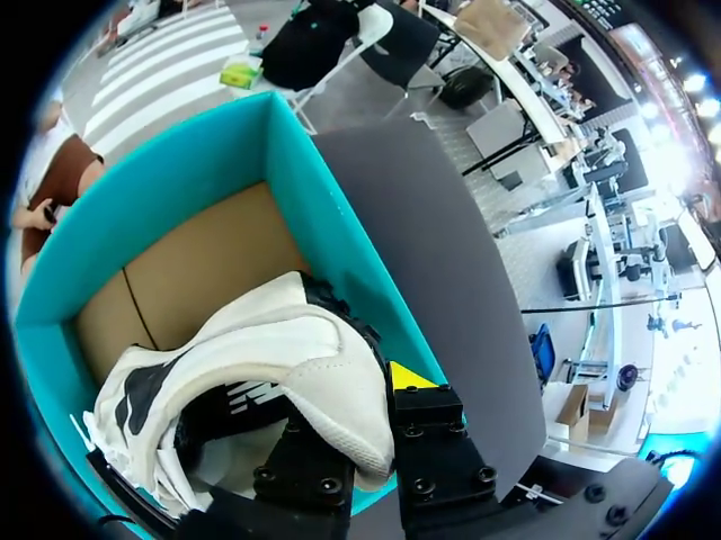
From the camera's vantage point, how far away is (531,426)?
43.5 centimetres

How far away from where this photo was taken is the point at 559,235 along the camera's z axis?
7.090 ft

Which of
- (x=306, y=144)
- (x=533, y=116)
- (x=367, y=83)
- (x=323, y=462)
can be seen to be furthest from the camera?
(x=367, y=83)

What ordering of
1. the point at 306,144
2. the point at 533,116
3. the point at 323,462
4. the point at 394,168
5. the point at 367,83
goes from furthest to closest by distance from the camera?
the point at 367,83 > the point at 533,116 > the point at 394,168 > the point at 306,144 > the point at 323,462

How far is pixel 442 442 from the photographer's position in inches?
2.40

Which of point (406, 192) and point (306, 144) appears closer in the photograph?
point (306, 144)

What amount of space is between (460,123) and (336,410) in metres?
2.20

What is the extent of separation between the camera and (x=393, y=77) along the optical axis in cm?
79.0

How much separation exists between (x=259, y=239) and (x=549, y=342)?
7.049ft

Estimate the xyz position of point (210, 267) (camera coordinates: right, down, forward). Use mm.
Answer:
(-174, -10, 205)

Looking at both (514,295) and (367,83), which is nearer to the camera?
(514,295)

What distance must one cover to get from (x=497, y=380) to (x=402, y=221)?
13.34 inches

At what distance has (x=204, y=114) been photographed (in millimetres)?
98

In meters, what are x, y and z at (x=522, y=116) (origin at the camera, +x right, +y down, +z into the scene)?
(1.081, -1.190, 1.206)

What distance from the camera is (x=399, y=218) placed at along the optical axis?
1.052 feet

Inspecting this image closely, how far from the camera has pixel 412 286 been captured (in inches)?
12.47

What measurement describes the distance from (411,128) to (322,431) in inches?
17.17

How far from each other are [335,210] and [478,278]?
1.011 ft

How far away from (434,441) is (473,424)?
386 millimetres

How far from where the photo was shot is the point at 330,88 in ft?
3.73

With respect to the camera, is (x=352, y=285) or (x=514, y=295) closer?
(x=352, y=285)

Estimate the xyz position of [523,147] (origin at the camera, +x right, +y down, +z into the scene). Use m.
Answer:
(1.093, -0.959, 1.323)

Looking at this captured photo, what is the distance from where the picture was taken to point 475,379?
350 mm
